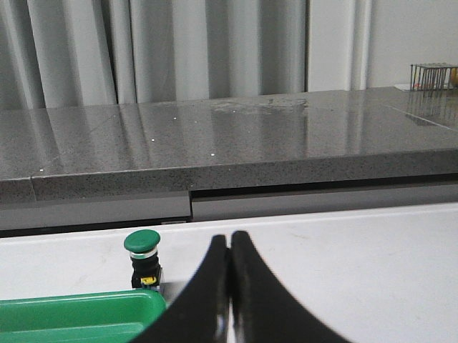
The end effector reaches the green tray at pixel (79, 311) with its fingertips after moving sixteen centimetres to the left, twenty centimetres down and nineteen centimetres forward.
The side-to-side move that centers the gripper on the green button at pixel (142, 259) is nine centimetres to the left.
Ignoring sideways offset, the green button at pixel (142, 259) is ahead of the fingertips along the gripper's pointing direction by twenty-two centimetres.
